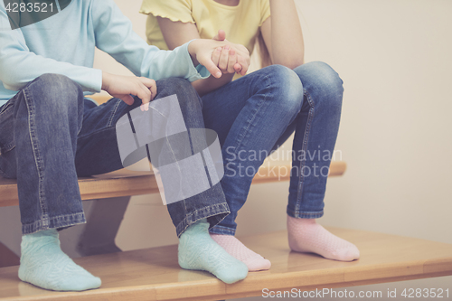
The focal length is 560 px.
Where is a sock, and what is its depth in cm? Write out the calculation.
Pixel: (51, 265)
Edges: (21, 244), (97, 287)
Size in the image = √((97 − 21)² + (287 − 244)²) = 87 px
Actual size ≈ 15.3 cm
Depth = focal length × actual size / size in the image = 560 × 15.3 / 87 = 98.5 cm
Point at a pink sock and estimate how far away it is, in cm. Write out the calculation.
Pixel: (318, 240)
Edges: (287, 227), (359, 257)
Size in the image = √((359 − 287)² + (257 − 227)²) = 78 px
Actual size ≈ 16.7 cm
Depth = focal length × actual size / size in the image = 560 × 16.7 / 78 = 119.9 cm
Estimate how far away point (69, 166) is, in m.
0.962
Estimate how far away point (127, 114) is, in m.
1.124
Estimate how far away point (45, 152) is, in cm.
95.5
